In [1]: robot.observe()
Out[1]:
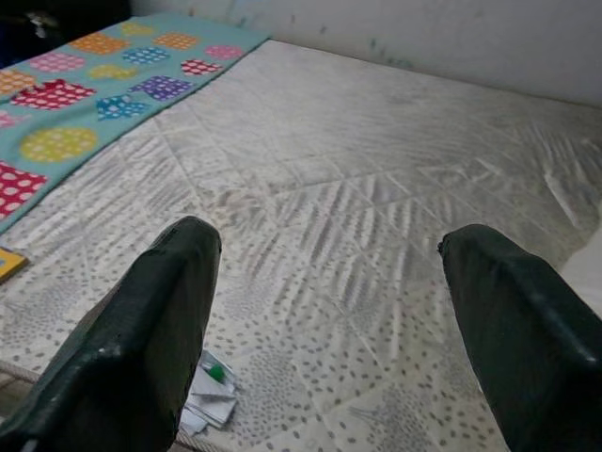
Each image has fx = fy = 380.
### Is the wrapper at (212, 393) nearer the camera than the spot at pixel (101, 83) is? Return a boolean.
true

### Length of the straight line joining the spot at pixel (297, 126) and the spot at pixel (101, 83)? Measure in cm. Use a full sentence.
A string stretched from the spot at pixel (297, 126) to the spot at pixel (101, 83) would measure 52.8 cm.

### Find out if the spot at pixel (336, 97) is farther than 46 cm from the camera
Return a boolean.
true

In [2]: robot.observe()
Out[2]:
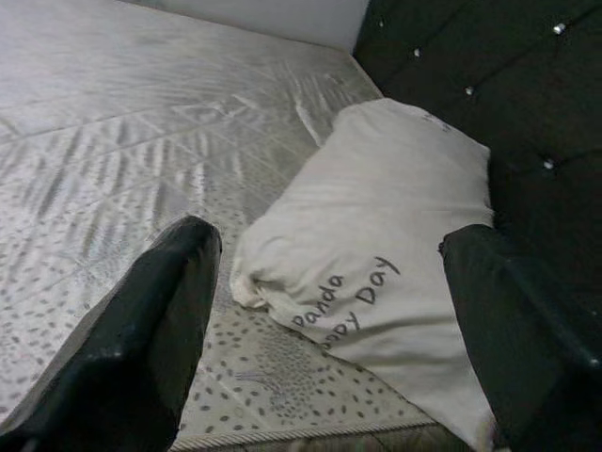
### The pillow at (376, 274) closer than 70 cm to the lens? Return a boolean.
true

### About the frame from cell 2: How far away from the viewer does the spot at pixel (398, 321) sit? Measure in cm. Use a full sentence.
In camera coordinates, the spot at pixel (398, 321) has a depth of 43.9 cm.

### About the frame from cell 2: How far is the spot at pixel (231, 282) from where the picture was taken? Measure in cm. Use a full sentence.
Seen from the camera, the spot at pixel (231, 282) lies at a depth of 51.3 cm.

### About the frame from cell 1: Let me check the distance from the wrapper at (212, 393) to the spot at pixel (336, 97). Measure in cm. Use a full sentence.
The spot at pixel (336, 97) lies at a distance from the wrapper at (212, 393) of about 90.9 cm.

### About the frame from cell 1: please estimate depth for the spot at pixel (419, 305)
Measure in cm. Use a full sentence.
The estimated depth of the spot at pixel (419, 305) from the camera is 56.7 cm.

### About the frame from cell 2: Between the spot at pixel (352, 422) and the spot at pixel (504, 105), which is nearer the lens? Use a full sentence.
Of the spot at pixel (504, 105) and the spot at pixel (352, 422), the lower depth value goes to the spot at pixel (352, 422).

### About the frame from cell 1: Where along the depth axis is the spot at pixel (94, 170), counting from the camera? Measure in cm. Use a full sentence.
The distance from the camera to the spot at pixel (94, 170) comes out to 72.1 cm.

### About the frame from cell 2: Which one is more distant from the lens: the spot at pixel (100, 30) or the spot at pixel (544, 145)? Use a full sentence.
Between the spot at pixel (100, 30) and the spot at pixel (544, 145), the object deeper in the scene is the spot at pixel (100, 30).

